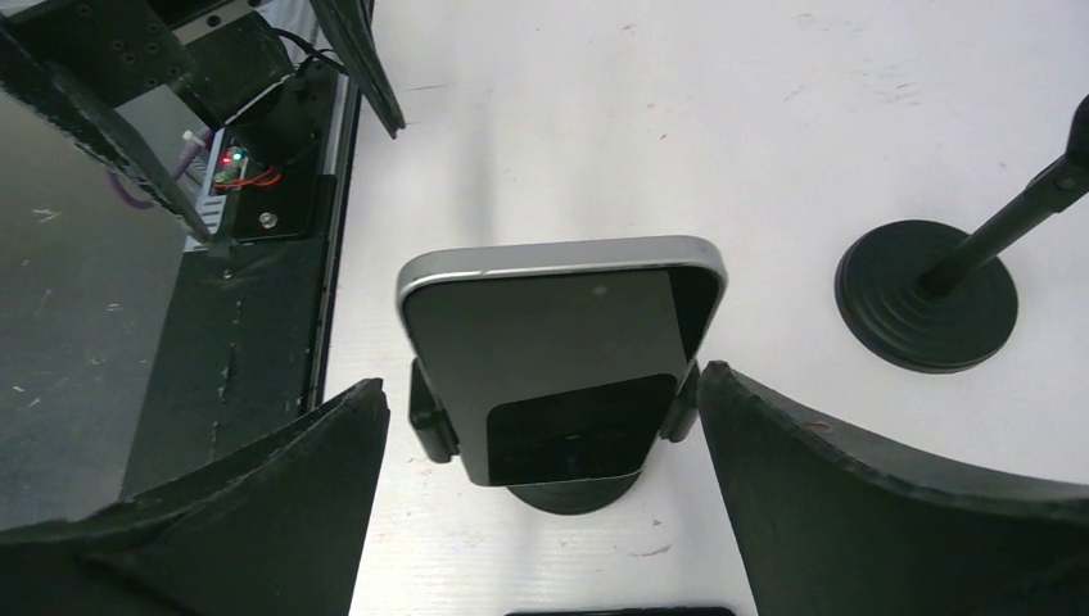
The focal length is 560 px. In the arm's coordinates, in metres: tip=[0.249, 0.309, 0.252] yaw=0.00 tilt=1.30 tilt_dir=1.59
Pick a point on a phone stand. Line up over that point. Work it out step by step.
Phone stand: pixel (579, 497)
Going straight down, the gripper lands at: (526, 376)
Gap right in the picture ~ 0.011 m
Gap up in the picture ~ -0.011 m
Picture right, in the arm's axes = (cos(yaw), sin(yaw)) = (cos(0.00), sin(0.00)) = (1.000, 0.000)
Picture up, in the arm's axes = (-sin(yaw), cos(yaw)) = (0.000, 1.000)
Move = gap right * picture right + gap up * picture up = 0.011 * (1.000, 0.000) + (-0.011) * (0.000, 1.000) = (0.011, -0.011) m
New position = tip + move = (0.249, 0.309) + (0.011, -0.011) = (0.260, 0.298) m
Distance to move = sqrt(0.011**2 + (-0.011)**2) = 0.016 m
Already lined up (within 0.02 m)? 0.016 < 0.02, so yes
